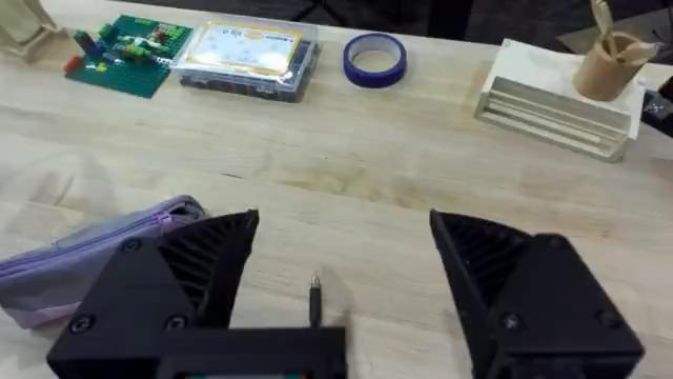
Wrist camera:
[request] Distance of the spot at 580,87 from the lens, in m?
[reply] Approximately 0.479 metres
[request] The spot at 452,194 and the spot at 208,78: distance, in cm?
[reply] Approximately 38.6 centimetres
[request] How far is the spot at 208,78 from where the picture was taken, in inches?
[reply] Approximately 22.4 inches
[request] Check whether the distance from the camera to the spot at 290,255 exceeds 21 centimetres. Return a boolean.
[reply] True
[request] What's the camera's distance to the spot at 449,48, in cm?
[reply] Approximately 61.2 centimetres
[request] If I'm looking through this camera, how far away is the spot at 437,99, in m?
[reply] Approximately 0.559 metres
